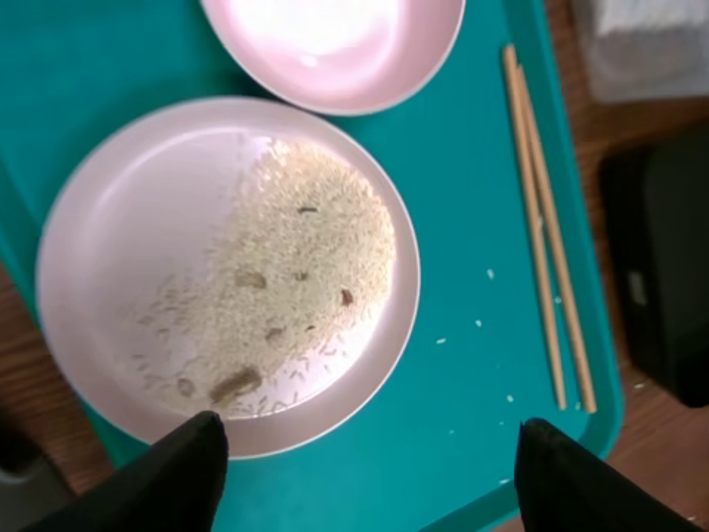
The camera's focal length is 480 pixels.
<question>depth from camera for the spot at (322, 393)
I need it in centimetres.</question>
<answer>28.1</answer>
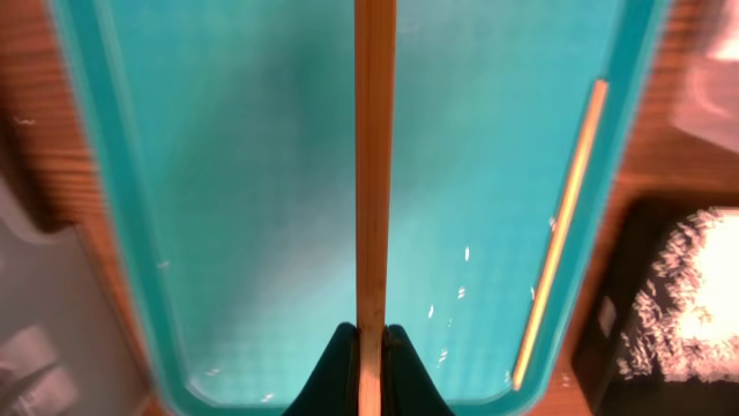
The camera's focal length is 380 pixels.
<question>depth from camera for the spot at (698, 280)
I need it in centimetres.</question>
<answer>27.3</answer>
